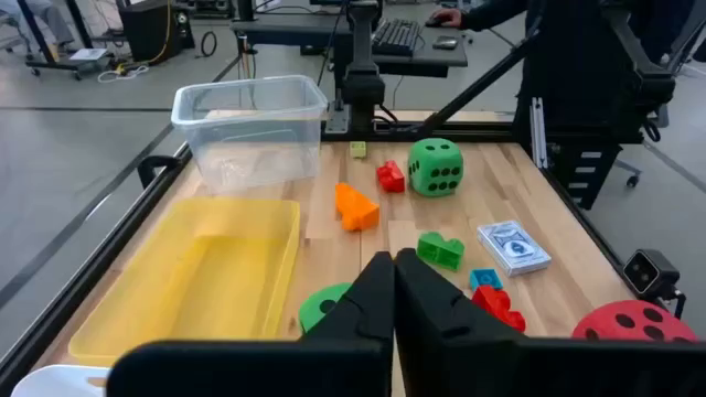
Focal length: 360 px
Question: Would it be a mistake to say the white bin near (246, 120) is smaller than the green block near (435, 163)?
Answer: yes

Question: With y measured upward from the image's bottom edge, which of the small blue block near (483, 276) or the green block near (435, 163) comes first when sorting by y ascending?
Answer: the small blue block

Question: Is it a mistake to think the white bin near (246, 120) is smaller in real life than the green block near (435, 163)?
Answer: yes

